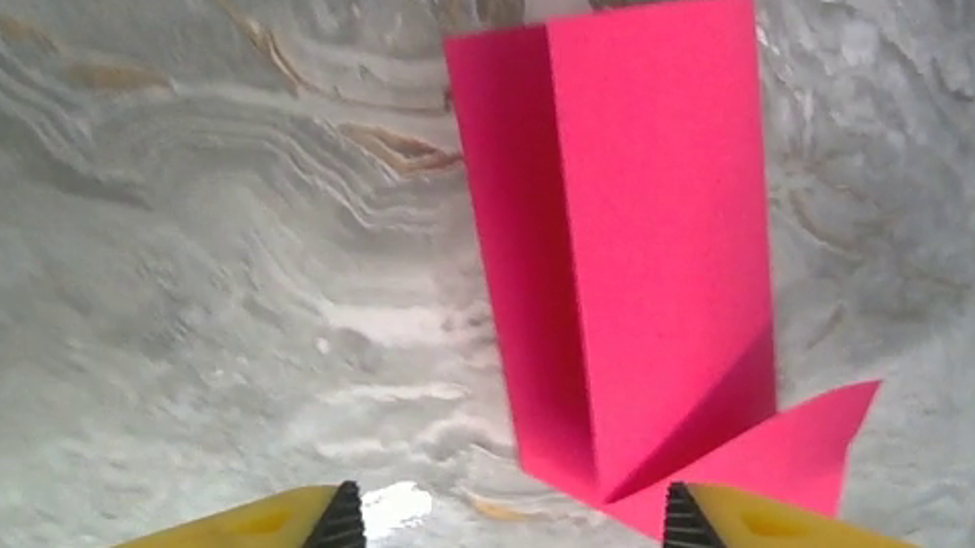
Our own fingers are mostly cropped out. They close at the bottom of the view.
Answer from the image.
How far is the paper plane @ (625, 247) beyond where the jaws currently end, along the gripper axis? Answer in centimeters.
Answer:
Approx. 7.5 centimetres.
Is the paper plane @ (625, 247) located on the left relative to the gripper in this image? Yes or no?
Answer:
no
